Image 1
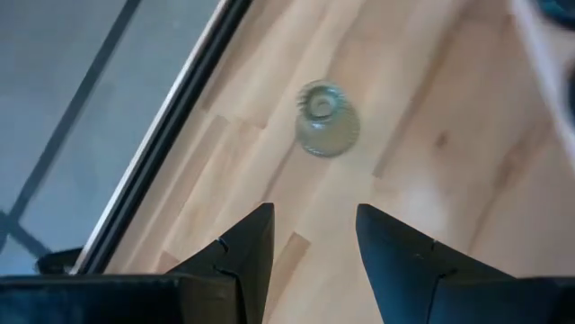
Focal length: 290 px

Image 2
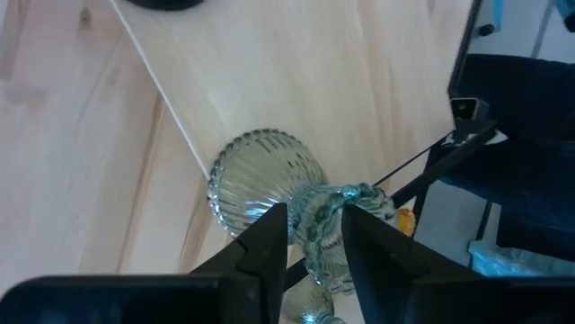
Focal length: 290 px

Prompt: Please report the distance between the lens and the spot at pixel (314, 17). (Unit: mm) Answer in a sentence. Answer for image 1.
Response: The camera is separated from the spot at pixel (314, 17) by 349 millimeters.

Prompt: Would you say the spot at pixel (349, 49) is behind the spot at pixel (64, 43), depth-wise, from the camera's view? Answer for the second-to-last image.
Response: No.

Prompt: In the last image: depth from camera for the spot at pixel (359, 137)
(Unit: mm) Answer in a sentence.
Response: The camera depth at the spot at pixel (359, 137) is 204 millimeters.

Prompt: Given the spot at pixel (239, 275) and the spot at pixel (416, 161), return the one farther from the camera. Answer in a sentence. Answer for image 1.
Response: Out of the spot at pixel (239, 275) and the spot at pixel (416, 161), the one further from the camera is the spot at pixel (416, 161).

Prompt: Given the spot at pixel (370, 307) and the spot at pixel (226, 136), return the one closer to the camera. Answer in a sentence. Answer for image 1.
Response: Of the spot at pixel (370, 307) and the spot at pixel (226, 136), the shallower in depth is the spot at pixel (370, 307).

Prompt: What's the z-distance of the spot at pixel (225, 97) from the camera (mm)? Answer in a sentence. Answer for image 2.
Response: The spot at pixel (225, 97) lies at roughly 161 millimeters from the camera.

